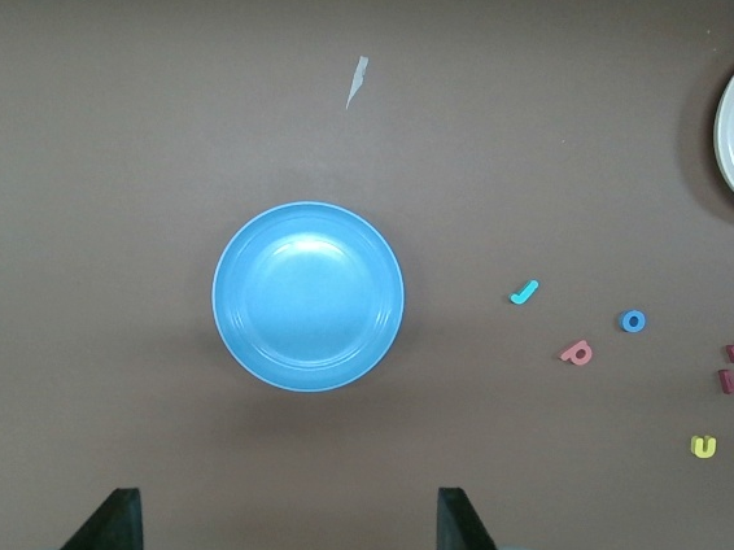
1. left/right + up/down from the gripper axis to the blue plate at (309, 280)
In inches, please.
left 0.2; up 2.3
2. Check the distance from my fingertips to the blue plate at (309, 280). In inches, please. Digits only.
15.1
